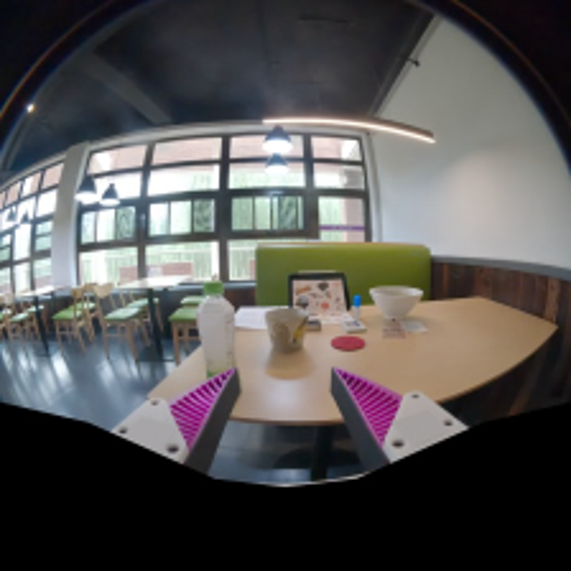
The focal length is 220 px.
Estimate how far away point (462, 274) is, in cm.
108.0
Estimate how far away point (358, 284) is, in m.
1.481
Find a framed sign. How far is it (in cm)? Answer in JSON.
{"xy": [317, 291], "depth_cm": 91.8}
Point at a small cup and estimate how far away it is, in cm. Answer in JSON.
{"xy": [284, 327], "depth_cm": 49.2}
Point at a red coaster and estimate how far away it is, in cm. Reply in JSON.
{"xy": [350, 340], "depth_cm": 55.5}
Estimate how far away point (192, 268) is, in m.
3.331
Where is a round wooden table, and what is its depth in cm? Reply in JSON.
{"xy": [447, 342], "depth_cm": 45.6}
